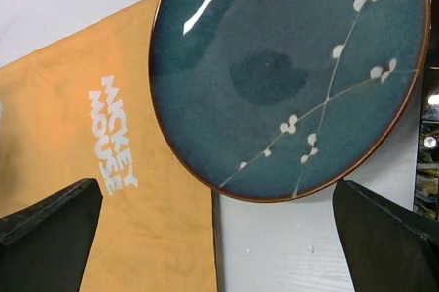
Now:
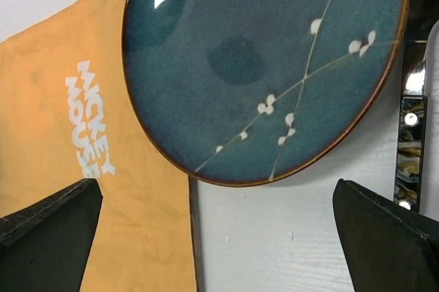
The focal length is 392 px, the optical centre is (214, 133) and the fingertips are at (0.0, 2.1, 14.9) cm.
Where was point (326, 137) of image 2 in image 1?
[348, 157]
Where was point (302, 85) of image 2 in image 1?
[324, 107]
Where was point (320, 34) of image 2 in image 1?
[342, 59]
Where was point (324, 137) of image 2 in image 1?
[346, 157]
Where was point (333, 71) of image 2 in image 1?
[355, 95]
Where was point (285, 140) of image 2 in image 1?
[308, 158]
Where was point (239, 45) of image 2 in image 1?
[262, 66]
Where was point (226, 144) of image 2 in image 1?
[249, 160]
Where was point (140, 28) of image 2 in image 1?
[166, 47]
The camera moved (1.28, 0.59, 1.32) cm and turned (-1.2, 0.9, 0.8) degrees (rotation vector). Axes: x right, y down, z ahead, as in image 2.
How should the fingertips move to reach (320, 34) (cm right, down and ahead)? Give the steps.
Same point in image 1: (342, 59)
Lens distortion: small
Without the rotation = (342, 59) rotated by (1.2, -0.9, -0.8) degrees = (335, 49)
Shift in x = 335 − 320 = 15 px
Pixels from centre = 335 − 214 = 121 px
Depth = (focal length × move right − pixels from centre × move ahead) ÷ shift = (392 × 1.28 − 121 × 1.32) ÷ 15 = (501.76 − 159.72) ÷ 15 = 342.04 ÷ 15 = 22.8 cm
Right of the camera = (x − centre x) × depth ÷ focal length = (320 − 214) × 22.8 ÷ 392 = 6.2 cm
Down from the camera = (y − centre y) × depth ÷ focal length = (34 − 133) × 22.8 ÷ 392 = -5.8 cm
From the fingertips = (right, down, depth) − fingertips = (6.2, -5.8, 22.8) − (0.0, 2.1, 14.9) = (6.2, -7.9, 7.9) cm
Is that point where the fingertips would close? no
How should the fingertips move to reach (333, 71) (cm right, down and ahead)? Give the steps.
Same point in image 1: (355, 95)
Lens distortion: small
Without the rotation = (355, 95) rotated by (1.2, -0.9, -0.8) degrees = (348, 85)
Shift in x = 348 − 333 = 15 px
Pixels from centre = 348 − 214 = 134 px
Depth = (focal length × move right − pixels from centre × move ahead) ÷ shift = (392 × 1.28 − 134 × 1.32) ÷ 15 = (501.76 − 176.88) ÷ 15 = 324.88 ÷ 15 = 21.7 cm
Right of the camera = (x − centre x) × depth ÷ focal length = (333 − 214) × 21.7 ÷ 392 = 6.6 cm
Down from the camera = (y − centre y) × depth ÷ focal length = (71 − 133) × 21.7 ÷ 392 = -3.4 cm
From the fingertips = (right, down, depth) − fingertips = (6.6, -3.4, 21.7) − (0.0, 2.1, 14.9) = (6.6, -5.5, 6.8) cm
Is that point where the fingertips would close? no
